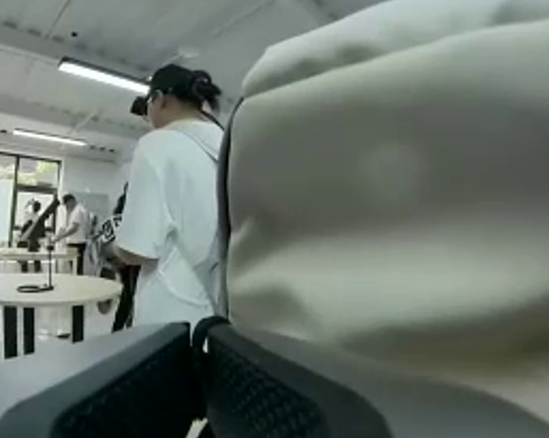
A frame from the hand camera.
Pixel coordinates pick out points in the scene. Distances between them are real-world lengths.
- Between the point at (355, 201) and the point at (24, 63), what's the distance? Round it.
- 3.9 m
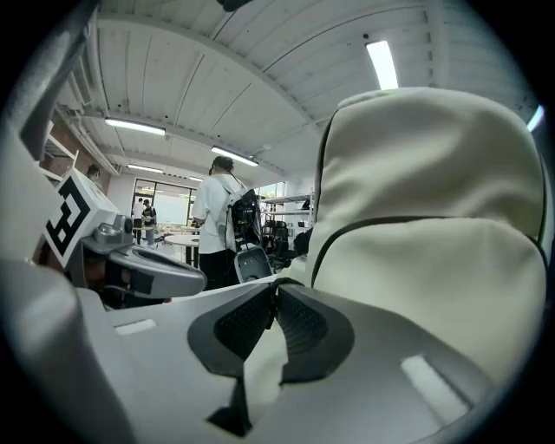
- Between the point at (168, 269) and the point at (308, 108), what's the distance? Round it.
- 2.5 m
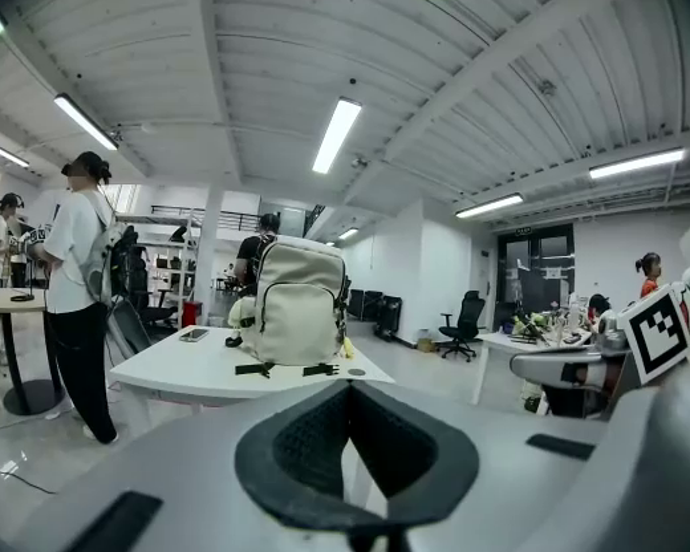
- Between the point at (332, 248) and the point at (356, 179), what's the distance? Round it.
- 3.0 m
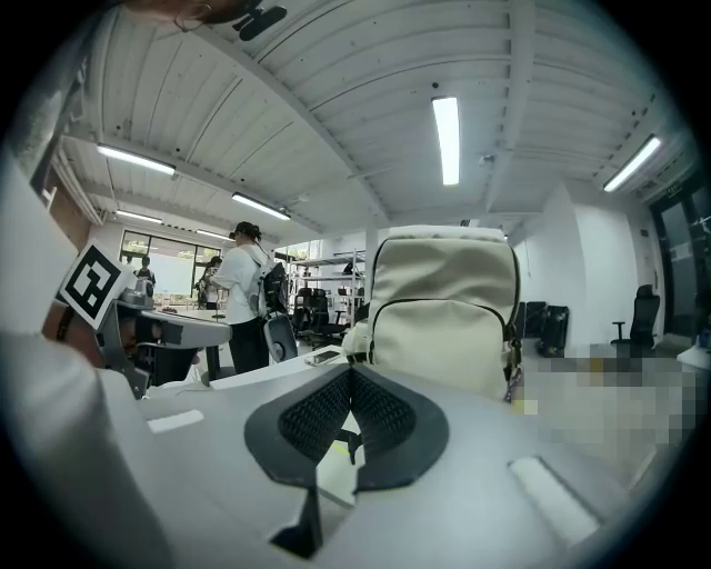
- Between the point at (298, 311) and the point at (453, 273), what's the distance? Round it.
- 3.2 m
